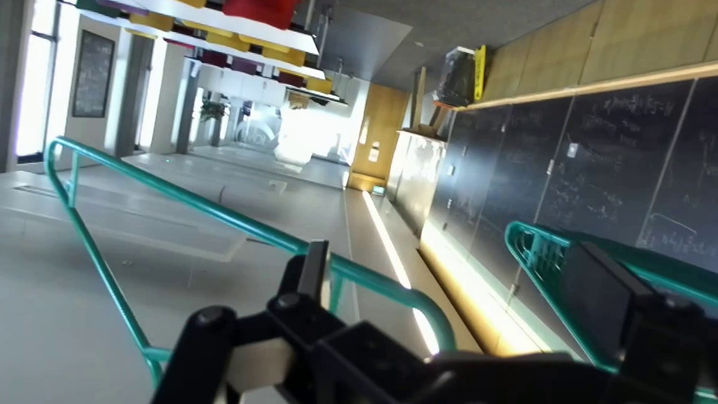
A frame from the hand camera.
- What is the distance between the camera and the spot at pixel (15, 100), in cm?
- It's roughly 481.1 centimeters from the lens.
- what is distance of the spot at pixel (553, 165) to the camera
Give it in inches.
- About 122.9 inches.
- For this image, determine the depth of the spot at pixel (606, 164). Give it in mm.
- Around 2526 millimeters.
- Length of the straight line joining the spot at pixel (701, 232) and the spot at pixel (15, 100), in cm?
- They're about 620.1 centimeters apart.
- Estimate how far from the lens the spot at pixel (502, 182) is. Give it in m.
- Roughly 3.934 meters from the viewpoint.
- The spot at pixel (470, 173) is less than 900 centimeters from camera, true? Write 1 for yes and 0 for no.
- 1
